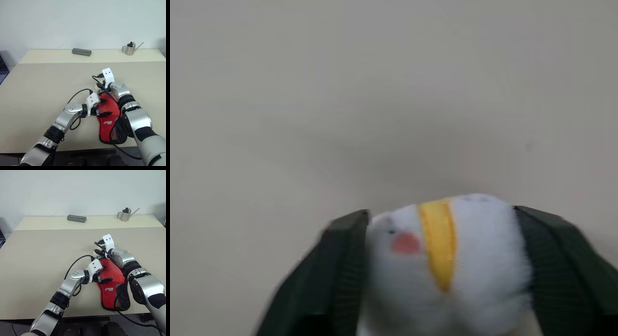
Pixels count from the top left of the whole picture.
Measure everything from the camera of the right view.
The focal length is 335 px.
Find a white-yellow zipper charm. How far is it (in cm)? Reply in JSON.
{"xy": [444, 272], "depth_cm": 8.2}
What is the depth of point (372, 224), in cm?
9.2
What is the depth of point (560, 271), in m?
0.071
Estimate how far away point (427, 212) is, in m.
0.091
